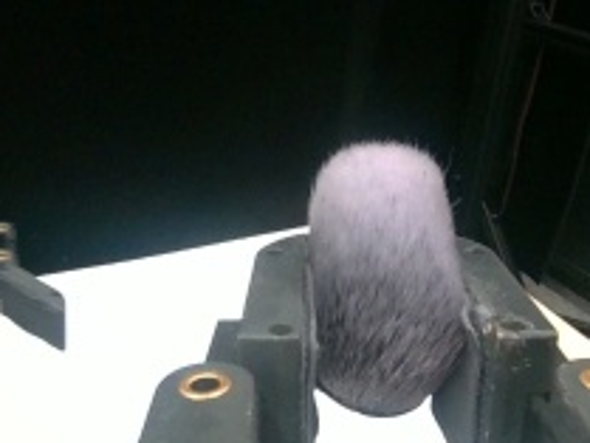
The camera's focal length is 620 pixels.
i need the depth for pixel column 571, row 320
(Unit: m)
roughly 1.58 m
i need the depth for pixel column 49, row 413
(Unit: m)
roughly 0.39 m
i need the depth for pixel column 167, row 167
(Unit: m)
roughly 1.19 m
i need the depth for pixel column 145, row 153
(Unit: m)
roughly 1.15 m
